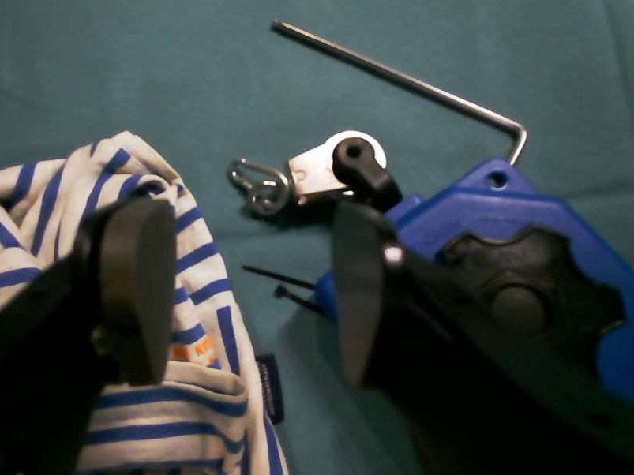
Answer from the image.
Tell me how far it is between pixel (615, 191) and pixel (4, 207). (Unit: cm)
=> 28.4 cm
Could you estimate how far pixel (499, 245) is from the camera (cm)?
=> 16.1 cm
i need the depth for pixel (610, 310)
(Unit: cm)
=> 15.6 cm
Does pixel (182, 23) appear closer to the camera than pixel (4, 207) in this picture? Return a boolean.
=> false
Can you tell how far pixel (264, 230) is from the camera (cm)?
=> 21.3 cm
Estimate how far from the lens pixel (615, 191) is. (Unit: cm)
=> 22.5 cm
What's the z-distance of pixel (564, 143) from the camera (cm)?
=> 22.8 cm
